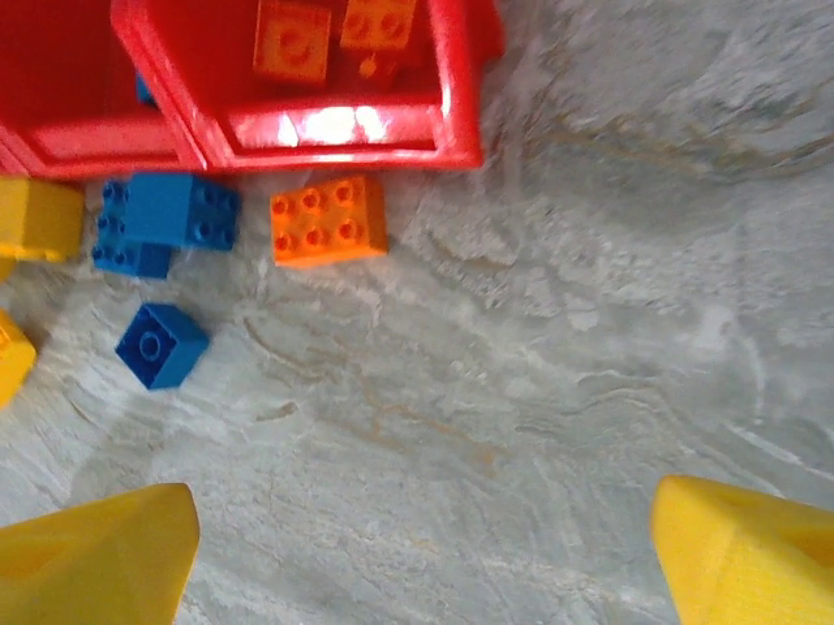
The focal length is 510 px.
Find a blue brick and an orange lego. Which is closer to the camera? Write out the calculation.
Blue brick: at (163, 344), depth ≈ 24.6 cm
Orange lego: at (331, 222), depth ≈ 21.7 cm
Depths: 21.7 < 24.6
Closer: orange lego
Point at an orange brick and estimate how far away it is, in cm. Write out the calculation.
Pixel: (378, 25)
Edge pixels: (343, 25), (412, 25)
Size in the image = 412 − 343 = 69 px
True size ≈ 2.9 cm
Depth = focal length × true size ÷ size in the image = 510 × 2.9 ÷ 69 = 21.4 cm
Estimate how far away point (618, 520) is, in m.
0.192
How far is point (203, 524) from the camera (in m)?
0.261
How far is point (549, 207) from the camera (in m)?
0.204
